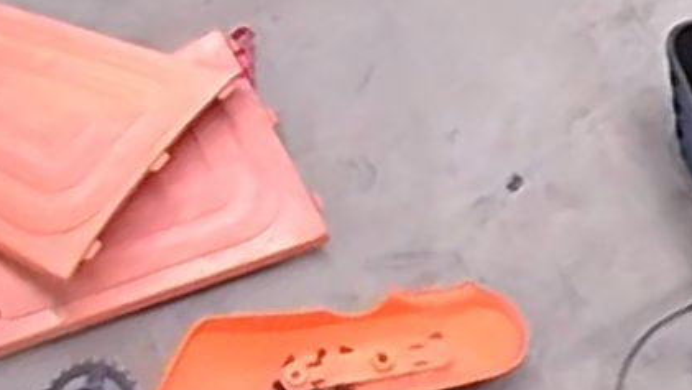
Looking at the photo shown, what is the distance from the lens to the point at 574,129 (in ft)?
3.826

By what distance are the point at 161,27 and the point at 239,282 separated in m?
0.332

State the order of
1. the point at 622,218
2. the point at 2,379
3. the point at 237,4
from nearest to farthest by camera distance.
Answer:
the point at 2,379
the point at 622,218
the point at 237,4

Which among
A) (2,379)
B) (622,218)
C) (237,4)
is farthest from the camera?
(237,4)

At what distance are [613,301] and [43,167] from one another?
1.821 feet

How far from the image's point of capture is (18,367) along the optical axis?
3.326ft

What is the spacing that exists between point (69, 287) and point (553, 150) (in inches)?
19.75

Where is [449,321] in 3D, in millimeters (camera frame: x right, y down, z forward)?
(95, 116, 1030)

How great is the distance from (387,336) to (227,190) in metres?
0.209

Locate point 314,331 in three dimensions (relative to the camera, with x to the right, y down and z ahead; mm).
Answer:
(-29, 125, 1025)

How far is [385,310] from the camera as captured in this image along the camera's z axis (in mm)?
1042

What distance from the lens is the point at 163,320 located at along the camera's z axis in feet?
3.396

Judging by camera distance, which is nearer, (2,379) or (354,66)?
(2,379)

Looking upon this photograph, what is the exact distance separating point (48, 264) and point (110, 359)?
103mm

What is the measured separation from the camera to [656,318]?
1.058m

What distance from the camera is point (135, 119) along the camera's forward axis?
1060 mm

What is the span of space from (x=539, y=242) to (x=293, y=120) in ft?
0.906

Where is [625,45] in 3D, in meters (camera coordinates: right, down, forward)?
(0.302, -0.162, 1.213)

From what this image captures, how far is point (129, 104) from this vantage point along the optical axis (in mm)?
1090

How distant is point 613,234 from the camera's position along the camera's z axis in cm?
110.6

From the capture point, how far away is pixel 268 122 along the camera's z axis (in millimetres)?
1101

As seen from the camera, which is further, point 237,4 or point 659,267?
point 237,4
